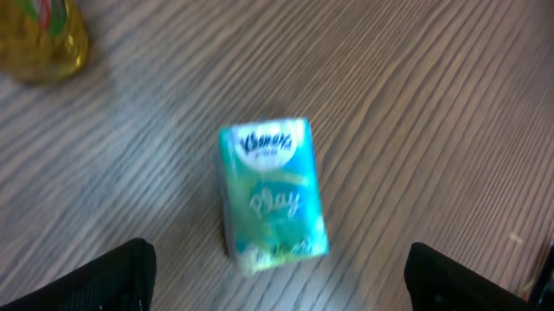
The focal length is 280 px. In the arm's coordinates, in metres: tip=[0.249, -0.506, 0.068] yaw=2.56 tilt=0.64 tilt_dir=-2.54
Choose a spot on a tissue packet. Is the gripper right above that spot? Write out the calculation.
Tissue packet: pixel (273, 194)
Spot straight below the gripper: (252, 237)
Gap right in the picture: about 0.008 m
Gap up in the picture: about 0.020 m
Picture right, in the arm's axes = (cos(yaw), sin(yaw)) = (cos(2.56), sin(2.56)) = (-0.836, 0.549)
Picture up, in the arm's axes = (-sin(yaw), cos(yaw)) = (-0.549, -0.836)
Move = gap right * picture right + gap up * picture up = 0.008 * (-0.836, 0.549) + 0.020 * (-0.549, -0.836) = (-0.018, -0.012) m
Target = tip + move = (0.249, -0.506) + (-0.018, -0.012) = (0.231, -0.518) m
Length of the move = sqrt((-0.018)^2 + (-0.012)^2) = 0.022 m
Lined up (within 0.02 m)? 0.022 >= 0.02, so no
